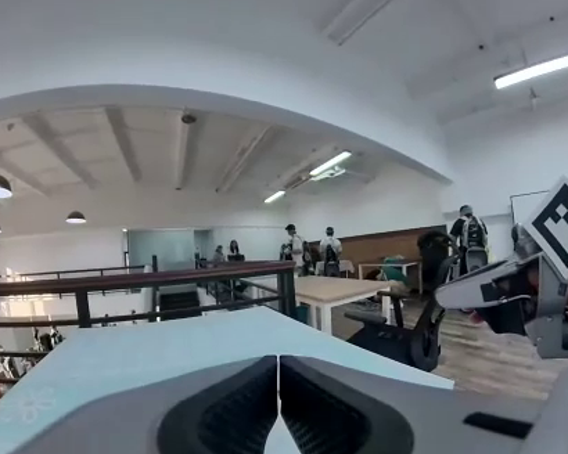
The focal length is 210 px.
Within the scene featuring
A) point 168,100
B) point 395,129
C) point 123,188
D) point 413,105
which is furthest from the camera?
point 123,188

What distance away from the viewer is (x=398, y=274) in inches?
135.33

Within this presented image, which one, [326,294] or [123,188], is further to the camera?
[123,188]

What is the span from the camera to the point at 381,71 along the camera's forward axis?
2456mm

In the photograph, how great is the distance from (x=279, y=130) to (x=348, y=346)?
4243 millimetres

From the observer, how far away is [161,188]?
5.466 meters

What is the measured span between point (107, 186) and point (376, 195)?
279.97 inches

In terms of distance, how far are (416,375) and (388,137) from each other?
7.923 feet

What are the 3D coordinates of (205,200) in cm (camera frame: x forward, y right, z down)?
(596.3, -230.2, -83.2)

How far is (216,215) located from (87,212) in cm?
368.2

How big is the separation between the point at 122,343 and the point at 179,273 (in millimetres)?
515

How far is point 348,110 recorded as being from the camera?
1.906 metres

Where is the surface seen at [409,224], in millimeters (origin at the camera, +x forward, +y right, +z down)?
(4053, 2620, -90)

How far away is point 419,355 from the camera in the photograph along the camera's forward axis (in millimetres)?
878

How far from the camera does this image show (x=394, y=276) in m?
3.473

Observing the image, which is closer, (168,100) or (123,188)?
(168,100)

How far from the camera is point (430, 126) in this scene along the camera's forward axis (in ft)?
9.702

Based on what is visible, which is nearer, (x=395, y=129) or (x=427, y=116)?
(x=395, y=129)

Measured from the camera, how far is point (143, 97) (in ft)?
3.676

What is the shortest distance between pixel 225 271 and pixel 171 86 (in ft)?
4.035

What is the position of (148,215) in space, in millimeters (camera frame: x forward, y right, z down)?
(5203, -3739, -404)

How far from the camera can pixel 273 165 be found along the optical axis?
5592 millimetres

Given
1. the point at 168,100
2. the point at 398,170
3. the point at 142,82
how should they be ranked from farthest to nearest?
1. the point at 398,170
2. the point at 168,100
3. the point at 142,82
